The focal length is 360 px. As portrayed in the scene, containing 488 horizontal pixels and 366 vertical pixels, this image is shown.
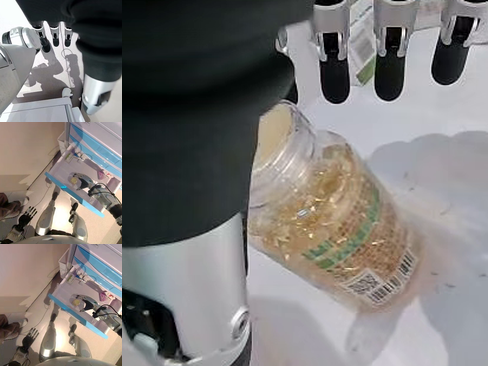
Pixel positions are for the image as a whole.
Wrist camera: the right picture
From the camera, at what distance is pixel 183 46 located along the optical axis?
0.167 feet

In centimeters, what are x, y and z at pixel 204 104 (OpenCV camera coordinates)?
(-1.4, -1.2, 5.7)

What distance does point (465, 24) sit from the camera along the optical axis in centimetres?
11.5

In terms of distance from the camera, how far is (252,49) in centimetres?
5.7

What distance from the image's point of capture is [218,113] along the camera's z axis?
5.8 cm

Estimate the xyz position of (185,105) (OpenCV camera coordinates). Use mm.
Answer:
(-17, -11, 56)

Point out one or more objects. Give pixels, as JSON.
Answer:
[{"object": "bottle", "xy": [331, 212]}]

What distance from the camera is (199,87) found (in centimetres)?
5.6

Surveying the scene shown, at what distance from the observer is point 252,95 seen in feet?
0.19

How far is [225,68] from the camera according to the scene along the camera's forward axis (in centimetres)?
5.6

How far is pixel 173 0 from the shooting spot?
48 millimetres
